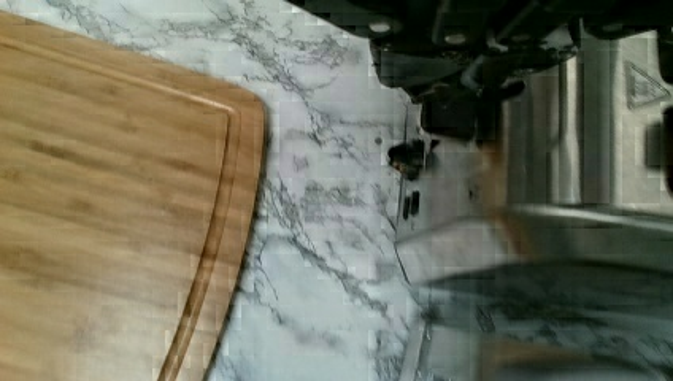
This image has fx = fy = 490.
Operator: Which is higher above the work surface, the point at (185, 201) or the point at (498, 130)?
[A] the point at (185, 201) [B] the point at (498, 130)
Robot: [B]
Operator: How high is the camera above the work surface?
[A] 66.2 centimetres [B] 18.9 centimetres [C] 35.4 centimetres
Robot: [C]
